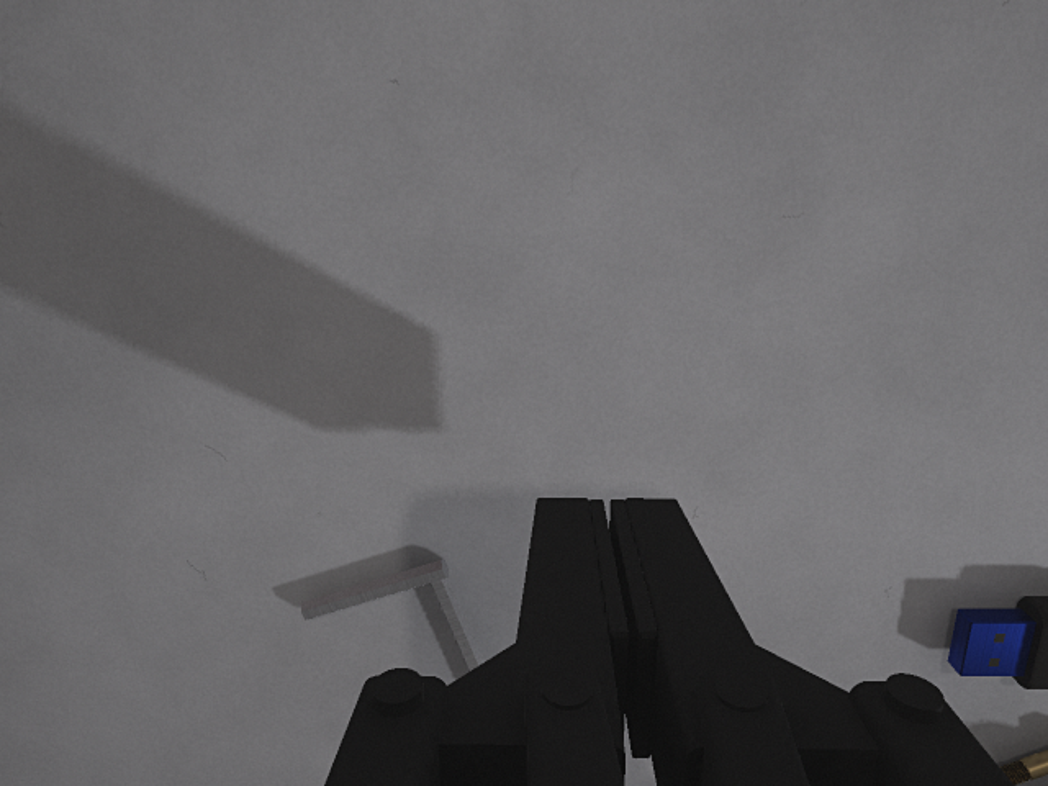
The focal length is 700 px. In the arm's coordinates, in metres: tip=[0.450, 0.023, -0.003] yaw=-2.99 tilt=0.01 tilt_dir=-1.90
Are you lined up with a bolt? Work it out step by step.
Bolt: at (1027, 768)
Spot straight below the gripper: (594, 489)
Error right in the image ≈ 0.088 m
Error up in the image ≈ -0.058 m
Image right, in the arm's axes = (cos(yaw), sin(yaw)) = (cos(-2.99), sin(-2.99)) = (-0.989, -0.151)
Image up, in the arm's axes = (-sin(yaw), cos(yaw)) = (0.151, -0.989)
Move = error right × image right + error up × image up = 0.088 × (-0.989, -0.151) + (-0.058) × (0.151, -0.989) = (-0.096, 0.044) m
Target = tip + move = (0.450, 0.023) + (-0.096, 0.044) = (0.354, 0.067) m
Length of the move = √((-0.096)² + 0.044²) = 0.106 m
Lined up (within 0.02 m)? 0.106 ≥ 0.02, so no
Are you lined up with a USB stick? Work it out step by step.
USB stick: at (1004, 642)
Spot straight below the gripper: (594, 489)
Error right in the image ≈ 0.076 m
Error up in the image ≈ -0.027 m
Image right, in the arm's axes = (cos(yaw), sin(yaw)) = (cos(-2.99), sin(-2.99)) = (-0.989, -0.151)
Image up, in the arm's axes = (-sin(yaw), cos(yaw)) = (0.151, -0.989)
Move = error right × image right + error up × image up = 0.076 × (-0.989, -0.151) + (-0.027) × (0.151, -0.989) = (-0.079, 0.015) m
Target = tip + move = (0.450, 0.023) + (-0.079, 0.015) = (0.371, 0.038) m
Length of the move = √((-0.079)² + 0.015²) = 0.080 m
Lined up (within 0.02 m)? 0.080 ≥ 0.02, so no
